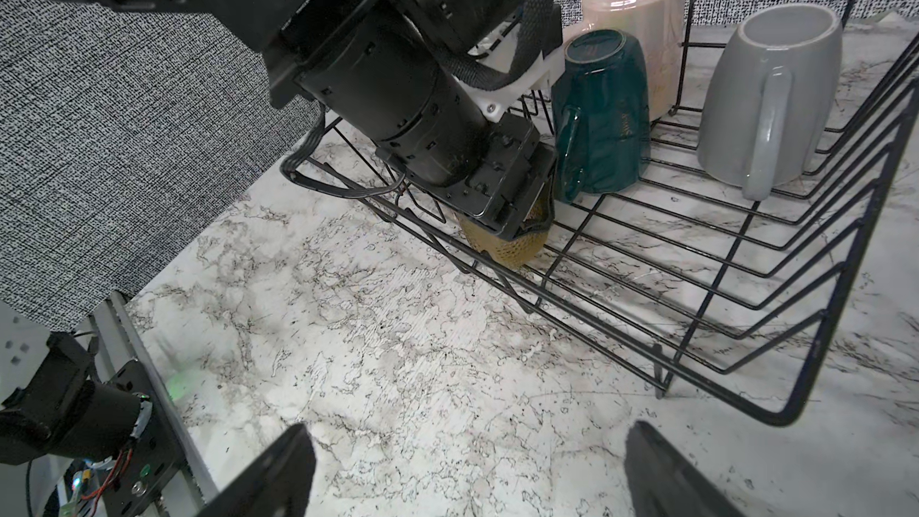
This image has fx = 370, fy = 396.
To close the sideways distance to the dark teal mug at [603, 111], should the arm shift right or left as seen by the wrist camera? Right.
Pulling the pale pink mug at [640, 14] to centre it in the picture: is the trailing edge its right or left side? Right.
For a person standing opposite the camera and facing it, which side of the dark teal mug at [603, 111] is the grey mug at [766, 85] on from their point of view, left or right? Left.
